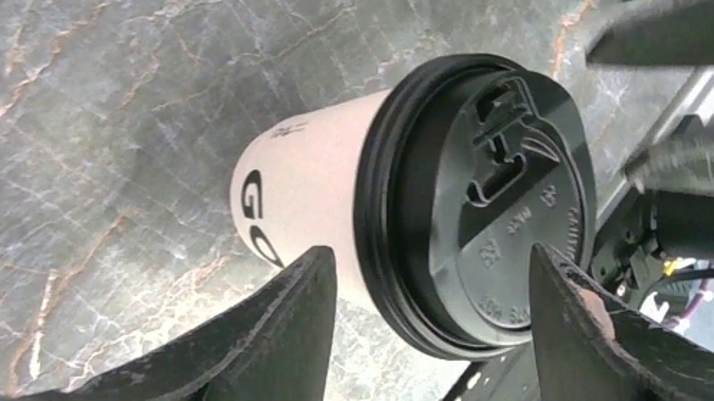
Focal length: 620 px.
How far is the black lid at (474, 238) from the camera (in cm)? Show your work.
Actual size: about 8.4 cm
Edges: (474, 55), (474, 357)
Apparent size = 357 - 55 = 302 px
Depth = focal length * actual size / apparent size = 620 * 8.4 / 302 = 17.2 cm
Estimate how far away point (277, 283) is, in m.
0.117
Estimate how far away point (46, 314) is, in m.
0.198
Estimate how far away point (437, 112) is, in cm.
15.5
